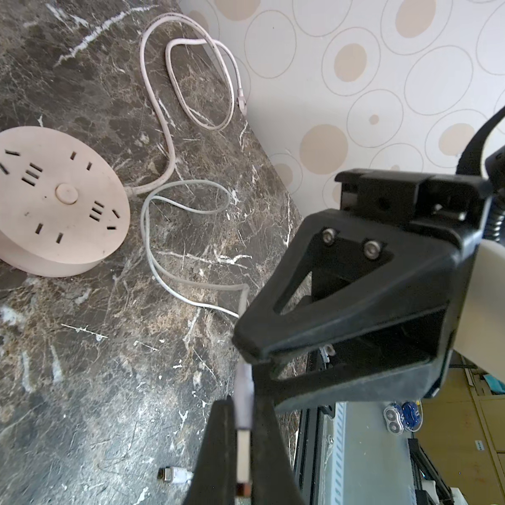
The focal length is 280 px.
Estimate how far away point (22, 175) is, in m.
0.19
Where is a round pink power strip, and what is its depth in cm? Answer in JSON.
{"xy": [46, 202], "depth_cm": 19.2}
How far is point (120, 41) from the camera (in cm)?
35.3
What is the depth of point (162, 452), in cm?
22.9
